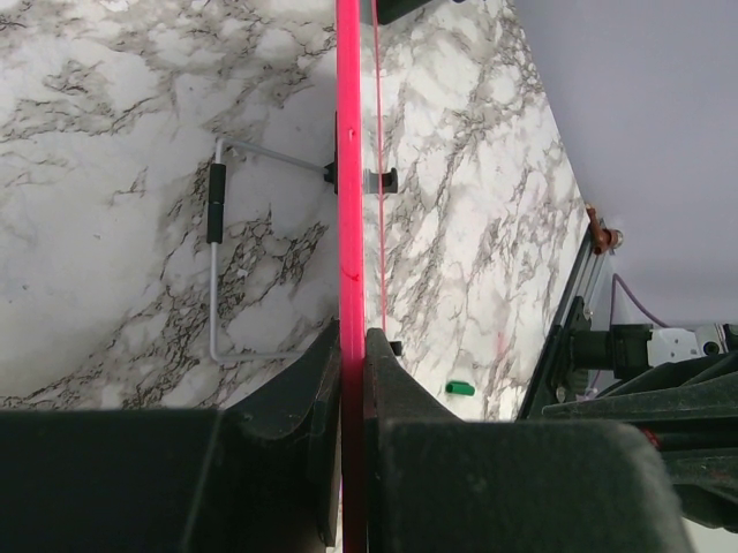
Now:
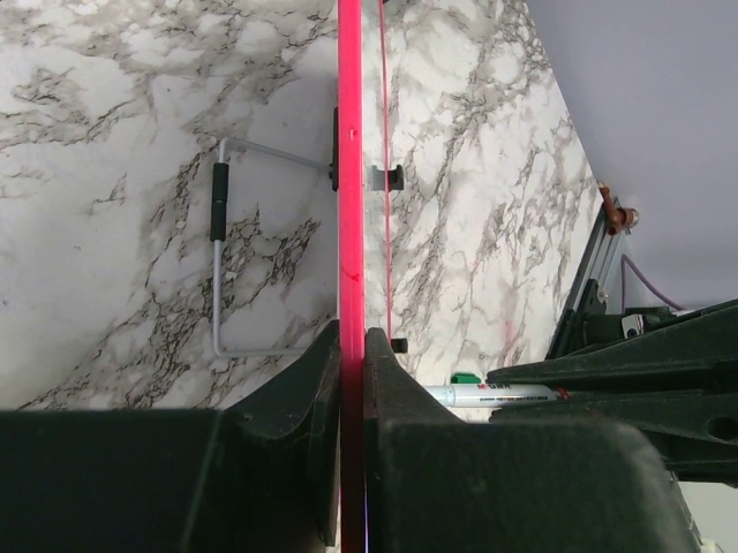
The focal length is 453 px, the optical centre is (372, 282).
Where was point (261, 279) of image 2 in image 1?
[270, 278]
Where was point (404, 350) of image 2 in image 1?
[401, 354]
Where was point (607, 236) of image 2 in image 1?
[592, 256]
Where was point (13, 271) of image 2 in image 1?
[34, 256]
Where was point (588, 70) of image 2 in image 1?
[579, 96]
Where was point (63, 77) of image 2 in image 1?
[92, 70]
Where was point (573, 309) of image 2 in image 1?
[561, 324]
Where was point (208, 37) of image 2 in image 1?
[230, 41]
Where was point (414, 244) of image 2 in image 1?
[415, 253]
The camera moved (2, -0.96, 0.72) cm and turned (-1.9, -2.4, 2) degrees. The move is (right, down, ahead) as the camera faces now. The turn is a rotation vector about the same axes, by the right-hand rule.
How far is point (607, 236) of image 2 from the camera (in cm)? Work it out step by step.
In image 1: (592, 256)
Lens distortion: small
Without the rotation = (592, 256) rotated by (1.9, 2.4, -2) degrees = (615, 232)
Parallax in x = 615 − 607 = 8 px, too small to triangulate
Depth by eye ≈ 83.1 cm
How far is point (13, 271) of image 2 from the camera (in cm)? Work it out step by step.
In image 1: (34, 256)
Lens distortion: small
Without the rotation = (34, 256) rotated by (1.9, 2.4, -2) degrees = (61, 253)
Parallax in x = 61 − 13 = 48 px
Pixels from centre = 61 − 372 = -311 px
Depth = (focal length × move right − pixels from centre × move ahead) ÷ parallax = (453 × 2 − (-311) × 0.72) ÷ 48 = (906 − (-223.92)) ÷ 48 = 1129.92 ÷ 48 = 23.5 cm
